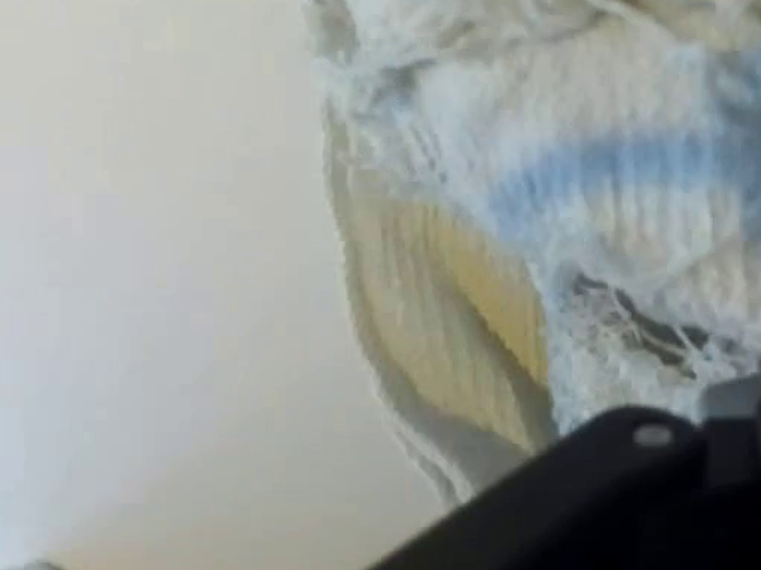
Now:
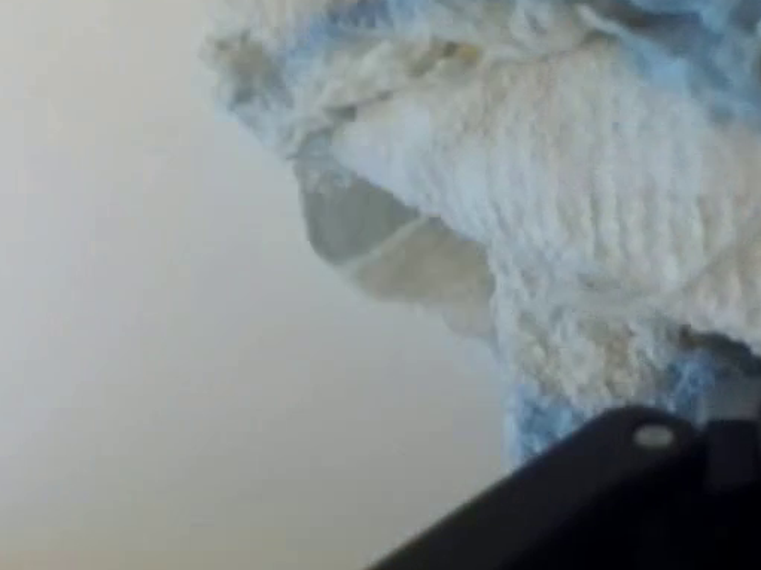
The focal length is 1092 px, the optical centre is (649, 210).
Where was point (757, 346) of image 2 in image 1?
moved
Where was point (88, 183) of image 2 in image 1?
[311, 117]
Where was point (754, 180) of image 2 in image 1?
moved
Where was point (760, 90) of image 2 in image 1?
moved
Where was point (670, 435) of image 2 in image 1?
on the gripper
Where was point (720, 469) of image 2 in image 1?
on the gripper
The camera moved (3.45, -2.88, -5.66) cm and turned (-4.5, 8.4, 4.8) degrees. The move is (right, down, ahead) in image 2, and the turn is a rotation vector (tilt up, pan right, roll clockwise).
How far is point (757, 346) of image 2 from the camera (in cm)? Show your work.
Match in image 1: it moved, so can't triangulate
Estimated depth ≈ 13.3 cm
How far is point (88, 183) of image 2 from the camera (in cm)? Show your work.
Match in image 1: (311, 117)
Lens distortion: small
Corrected for the turn = (311, 117) rotated by (4.5, -8.4, -4.8) degrees = (111, 59)
Parallax in y = 59 - 183 = -124 px
Pixels from centre = 59 - 210 = -151 px
Depth = (focal length · move down - pixels from centre · move ahead) / parallax = (1092 · (-2.88) - (-151) · (-5.66)) / (-124) = (-3144.96 - 854.66) / (-124) = -3999.62 / (-124) = 32.3 cm
